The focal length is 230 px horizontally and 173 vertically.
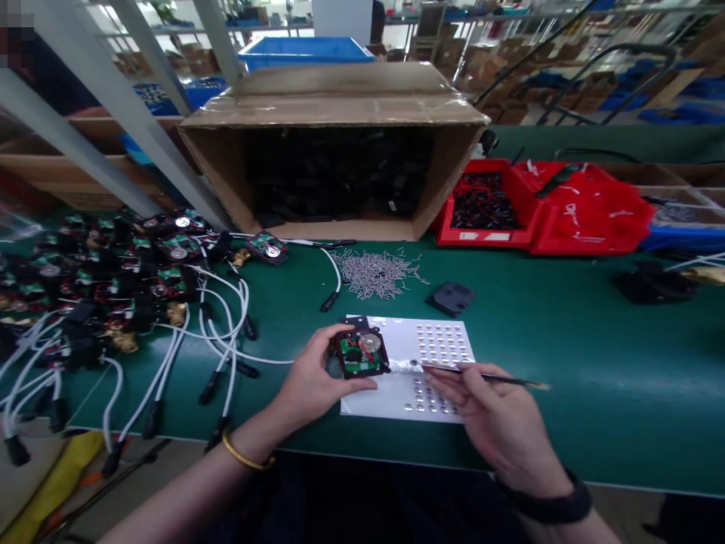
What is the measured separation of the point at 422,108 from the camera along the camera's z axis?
11.34 inches

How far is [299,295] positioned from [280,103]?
0.37 metres

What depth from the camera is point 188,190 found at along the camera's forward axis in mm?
347

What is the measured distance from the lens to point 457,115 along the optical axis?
27.2 cm

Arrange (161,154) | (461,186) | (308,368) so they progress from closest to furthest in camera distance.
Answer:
(308,368) → (161,154) → (461,186)

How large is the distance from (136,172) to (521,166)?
0.76 meters

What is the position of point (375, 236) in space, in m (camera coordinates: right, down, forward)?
(0.026, -0.102, 0.502)

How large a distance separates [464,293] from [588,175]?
1.311ft

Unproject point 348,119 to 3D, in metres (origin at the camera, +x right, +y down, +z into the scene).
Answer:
(-0.017, -0.243, 0.266)

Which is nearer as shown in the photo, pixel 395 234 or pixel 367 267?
pixel 367 267

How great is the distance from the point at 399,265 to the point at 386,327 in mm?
159

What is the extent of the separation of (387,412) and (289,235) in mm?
424

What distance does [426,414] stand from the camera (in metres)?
0.32

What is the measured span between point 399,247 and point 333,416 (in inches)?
14.82

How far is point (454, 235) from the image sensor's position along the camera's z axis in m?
0.46

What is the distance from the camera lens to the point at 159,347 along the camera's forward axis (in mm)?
362

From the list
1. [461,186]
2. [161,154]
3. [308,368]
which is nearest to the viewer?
[308,368]

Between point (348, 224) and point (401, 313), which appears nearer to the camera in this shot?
point (401, 313)

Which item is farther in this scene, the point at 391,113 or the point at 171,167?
the point at 171,167

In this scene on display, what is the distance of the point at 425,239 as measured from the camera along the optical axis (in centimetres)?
51.0

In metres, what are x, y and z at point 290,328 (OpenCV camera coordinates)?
(-0.117, 0.120, 0.371)

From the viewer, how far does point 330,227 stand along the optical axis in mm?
514

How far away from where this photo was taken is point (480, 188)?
1.640ft
